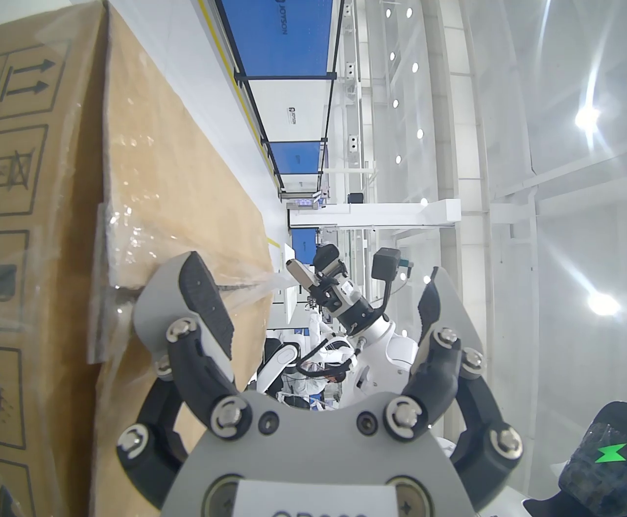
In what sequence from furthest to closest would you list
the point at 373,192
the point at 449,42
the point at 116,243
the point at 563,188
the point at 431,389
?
the point at 373,192 → the point at 449,42 → the point at 563,188 → the point at 116,243 → the point at 431,389

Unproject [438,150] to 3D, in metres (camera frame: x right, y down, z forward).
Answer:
(2.893, -2.643, 5.564)

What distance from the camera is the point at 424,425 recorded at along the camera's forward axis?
0.057m

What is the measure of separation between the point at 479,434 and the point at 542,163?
540.3 cm

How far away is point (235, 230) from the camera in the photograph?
0.240 metres

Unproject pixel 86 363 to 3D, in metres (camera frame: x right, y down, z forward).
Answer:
(-0.084, 0.038, 0.079)

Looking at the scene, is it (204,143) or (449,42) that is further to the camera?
(449,42)

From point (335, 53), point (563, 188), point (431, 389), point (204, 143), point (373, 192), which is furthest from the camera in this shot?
point (373, 192)

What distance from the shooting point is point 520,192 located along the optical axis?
4.106 metres

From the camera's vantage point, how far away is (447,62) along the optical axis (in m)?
4.914

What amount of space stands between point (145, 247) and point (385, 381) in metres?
0.335

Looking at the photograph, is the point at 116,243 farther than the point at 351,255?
No

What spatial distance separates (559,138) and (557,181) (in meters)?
0.684

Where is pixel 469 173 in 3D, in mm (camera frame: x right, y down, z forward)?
(3280, -1868, 4993)

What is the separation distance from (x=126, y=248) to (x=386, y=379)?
340 mm

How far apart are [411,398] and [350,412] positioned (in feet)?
0.057

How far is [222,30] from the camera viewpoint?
2.025 metres

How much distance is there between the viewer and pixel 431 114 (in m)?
5.462

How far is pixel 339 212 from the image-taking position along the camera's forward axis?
6380mm

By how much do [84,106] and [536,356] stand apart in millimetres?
5529

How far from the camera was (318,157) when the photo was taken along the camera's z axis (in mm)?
4443

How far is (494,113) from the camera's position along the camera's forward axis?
4547 millimetres

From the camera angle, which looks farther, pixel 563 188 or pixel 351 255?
pixel 351 255
